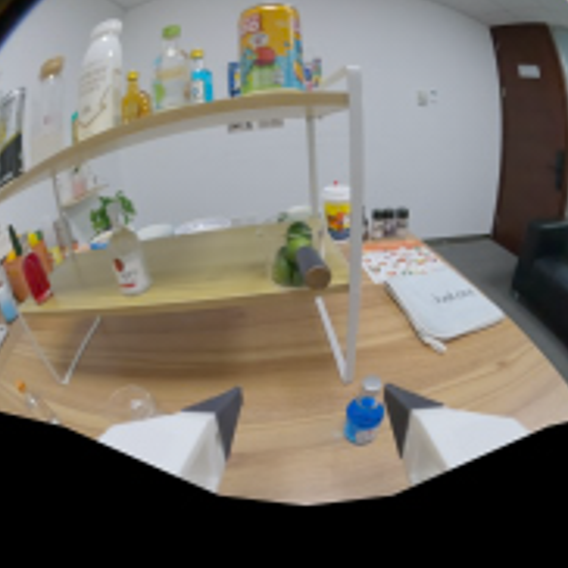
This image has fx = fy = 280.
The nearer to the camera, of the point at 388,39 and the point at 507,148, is the point at 388,39.
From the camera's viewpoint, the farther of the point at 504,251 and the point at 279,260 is the point at 504,251.
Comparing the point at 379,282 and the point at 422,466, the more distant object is the point at 379,282.
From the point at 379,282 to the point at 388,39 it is 218 centimetres.
